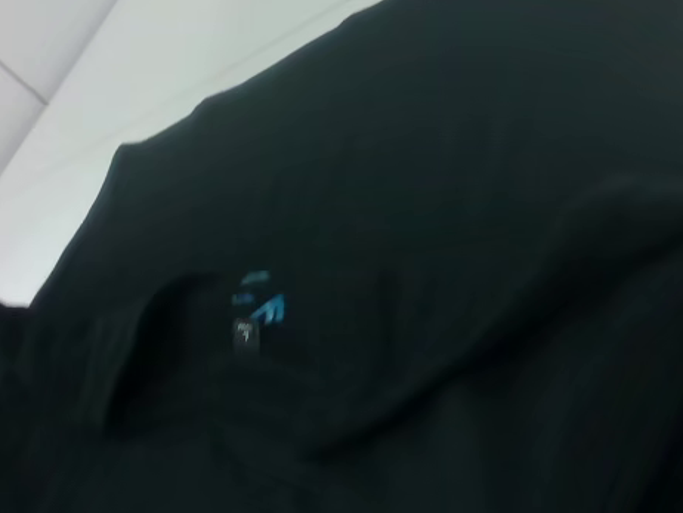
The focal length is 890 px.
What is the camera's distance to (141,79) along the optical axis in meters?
0.88

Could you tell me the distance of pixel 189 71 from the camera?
782mm

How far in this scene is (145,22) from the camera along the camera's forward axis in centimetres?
101.5

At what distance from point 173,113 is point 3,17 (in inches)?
19.17

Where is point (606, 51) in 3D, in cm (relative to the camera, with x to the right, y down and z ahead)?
(11.1, -8.6, 38.0)

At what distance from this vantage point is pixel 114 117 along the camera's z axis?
857 millimetres

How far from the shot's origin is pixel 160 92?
80.4cm

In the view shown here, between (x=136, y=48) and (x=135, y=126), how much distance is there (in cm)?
21.6

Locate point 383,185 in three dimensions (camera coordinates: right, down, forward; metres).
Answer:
(0.020, -0.034, 0.426)

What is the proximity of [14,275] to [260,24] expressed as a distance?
29.7cm

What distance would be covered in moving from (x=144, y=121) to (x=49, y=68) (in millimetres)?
425

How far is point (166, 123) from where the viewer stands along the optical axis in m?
0.74

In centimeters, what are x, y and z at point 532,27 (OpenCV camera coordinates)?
(8.9, -10.7, 42.1)

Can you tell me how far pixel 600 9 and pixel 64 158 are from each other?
62.7 centimetres

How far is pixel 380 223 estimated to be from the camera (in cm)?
41.1

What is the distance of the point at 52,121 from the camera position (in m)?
1.03

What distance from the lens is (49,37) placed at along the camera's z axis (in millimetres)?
1141
